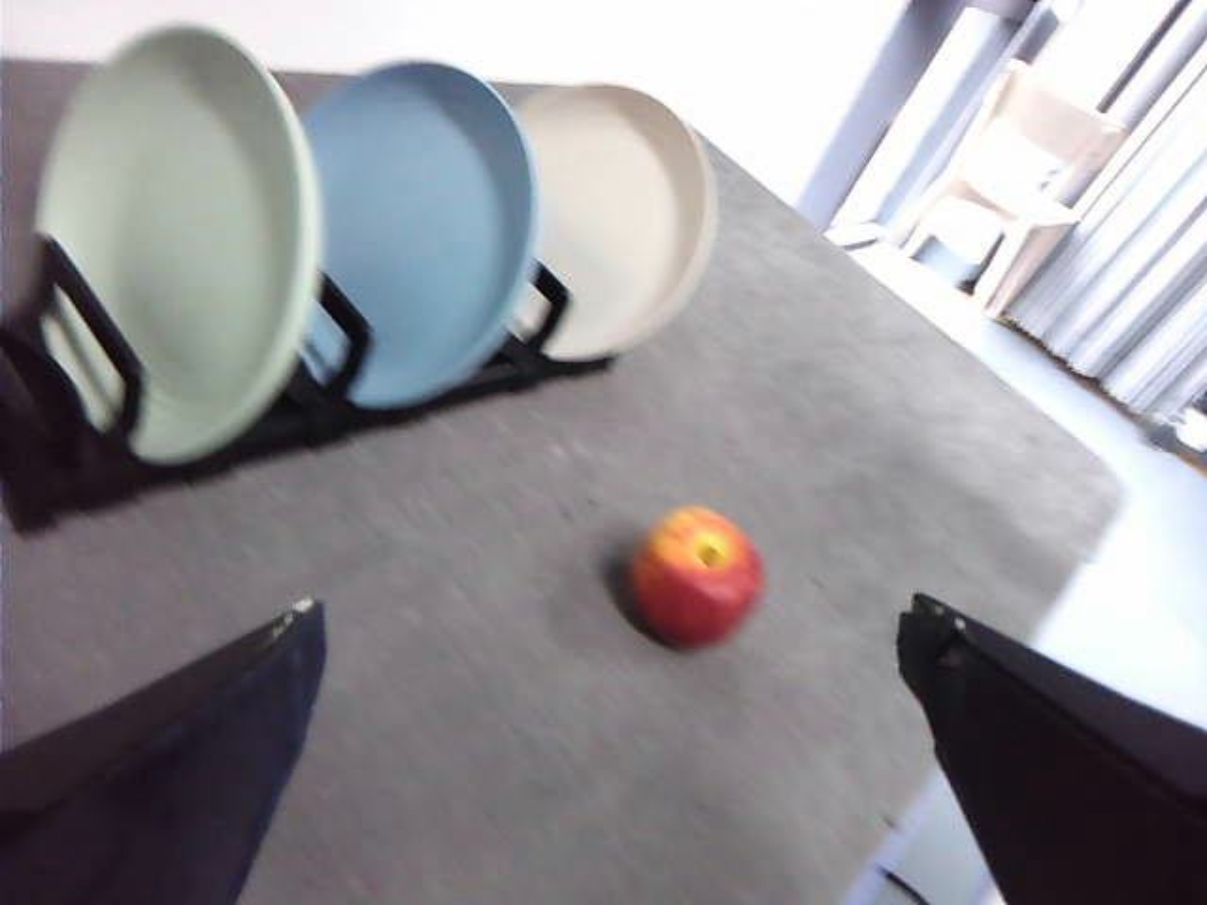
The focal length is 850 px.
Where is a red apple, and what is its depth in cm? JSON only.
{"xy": [696, 575], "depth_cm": 45.9}
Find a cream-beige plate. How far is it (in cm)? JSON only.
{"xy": [623, 210], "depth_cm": 62.9}
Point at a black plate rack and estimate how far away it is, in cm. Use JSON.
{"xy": [57, 425], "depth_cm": 41.4}
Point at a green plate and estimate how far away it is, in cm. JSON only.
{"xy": [176, 234], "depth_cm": 44.2}
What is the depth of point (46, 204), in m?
0.448
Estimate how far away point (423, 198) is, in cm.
51.8
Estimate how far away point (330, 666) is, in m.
0.404
